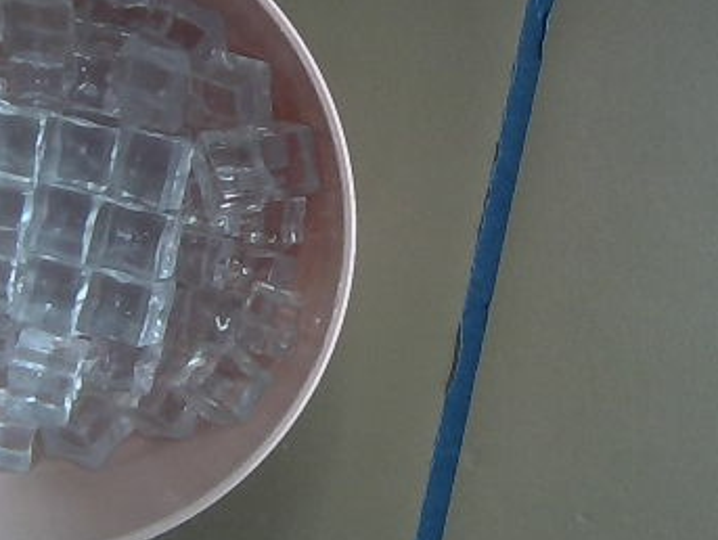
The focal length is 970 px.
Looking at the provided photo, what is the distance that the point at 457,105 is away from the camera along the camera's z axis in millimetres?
371

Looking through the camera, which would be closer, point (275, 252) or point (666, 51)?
point (275, 252)

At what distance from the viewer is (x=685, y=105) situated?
0.36 m

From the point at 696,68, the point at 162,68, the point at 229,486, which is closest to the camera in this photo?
the point at 229,486

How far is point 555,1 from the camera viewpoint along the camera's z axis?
0.36 metres

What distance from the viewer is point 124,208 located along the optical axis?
0.33 m

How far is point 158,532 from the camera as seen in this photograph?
30.3 cm

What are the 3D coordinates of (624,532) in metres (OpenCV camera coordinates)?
(0.104, 0.103, 0.379)

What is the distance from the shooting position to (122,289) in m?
0.33

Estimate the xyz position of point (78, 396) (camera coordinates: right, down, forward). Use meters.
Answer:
(-0.096, 0.043, 0.344)

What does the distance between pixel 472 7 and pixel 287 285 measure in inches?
5.17

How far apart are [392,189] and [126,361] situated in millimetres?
117

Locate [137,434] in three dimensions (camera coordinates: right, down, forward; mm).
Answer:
(-76, 57, 347)

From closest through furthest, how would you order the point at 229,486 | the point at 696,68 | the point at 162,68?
the point at 229,486
the point at 162,68
the point at 696,68

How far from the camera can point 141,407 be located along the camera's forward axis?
0.34 meters

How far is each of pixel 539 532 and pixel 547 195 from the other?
0.433ft

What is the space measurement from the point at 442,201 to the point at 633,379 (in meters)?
0.10

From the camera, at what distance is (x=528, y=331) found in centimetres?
37.6

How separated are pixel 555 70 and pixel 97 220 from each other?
0.18m

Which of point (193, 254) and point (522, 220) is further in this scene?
point (522, 220)

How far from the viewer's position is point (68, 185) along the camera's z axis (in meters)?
0.33

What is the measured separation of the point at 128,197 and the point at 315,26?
4.01 inches

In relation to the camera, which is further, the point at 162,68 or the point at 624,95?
the point at 624,95
